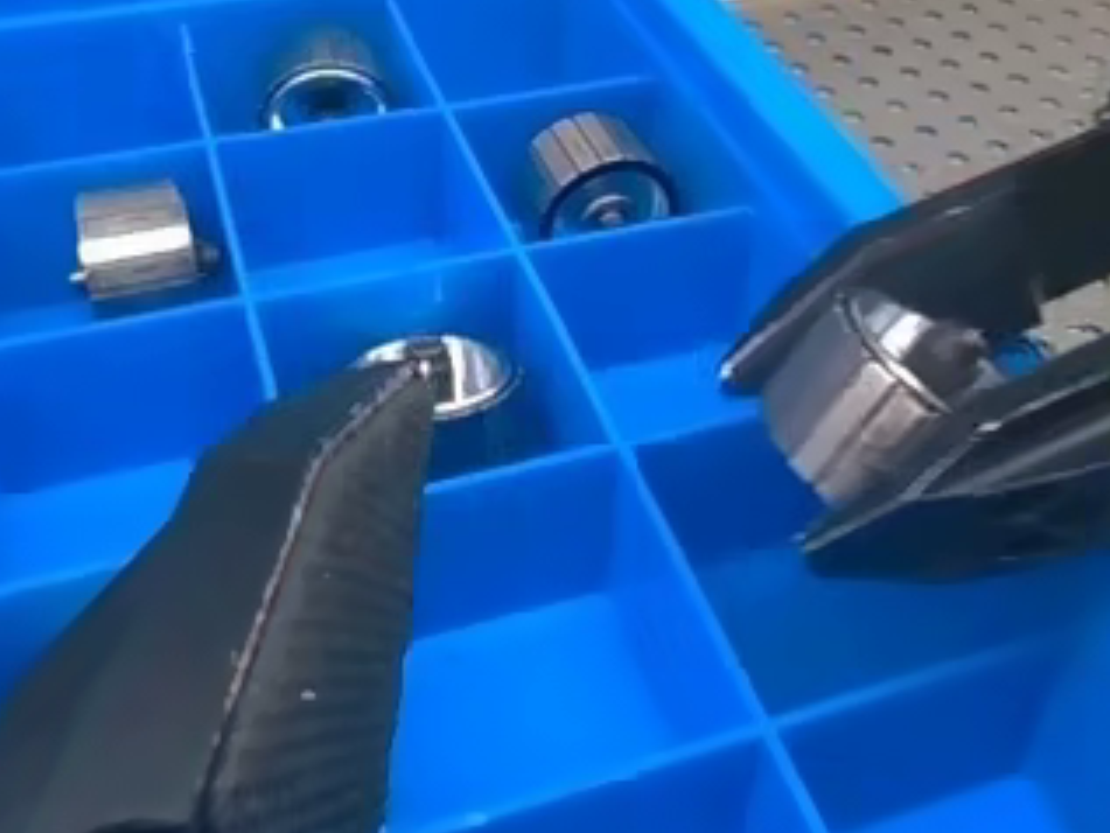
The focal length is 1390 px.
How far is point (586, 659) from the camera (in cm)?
22.6
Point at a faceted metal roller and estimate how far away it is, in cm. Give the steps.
Position in the image: (593, 180)
Opposite edges: (529, 182), (656, 160)
Size in the image = sqrt((656 - 529)^2 + (182 - 160)^2) = 129 px
True size ≈ 2.8 cm
Depth = focal length * true size / size in the image = 1390 * 2.8 / 129 = 30.2 cm
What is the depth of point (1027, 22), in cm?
44.4
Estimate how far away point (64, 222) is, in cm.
27.7
